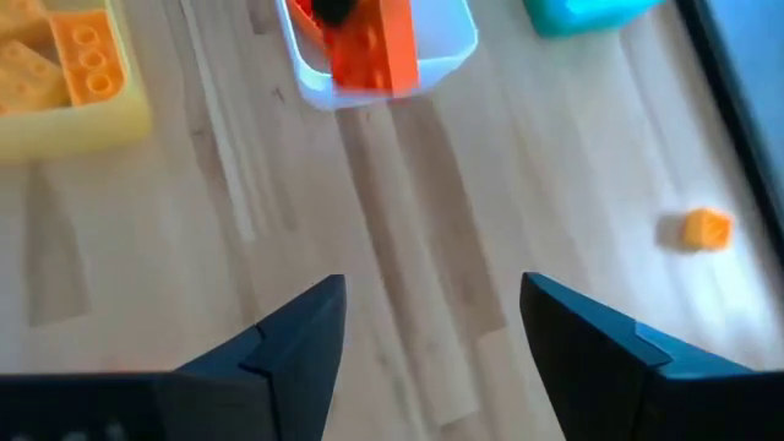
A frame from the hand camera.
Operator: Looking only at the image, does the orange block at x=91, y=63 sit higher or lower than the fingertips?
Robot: Higher.
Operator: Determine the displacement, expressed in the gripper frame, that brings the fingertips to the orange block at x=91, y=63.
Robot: Left: 19.3 centimetres / up: 6.2 centimetres / forward: 15.4 centimetres.
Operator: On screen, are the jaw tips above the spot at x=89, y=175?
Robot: Nope.
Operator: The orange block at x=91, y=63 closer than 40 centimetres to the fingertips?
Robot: Yep.
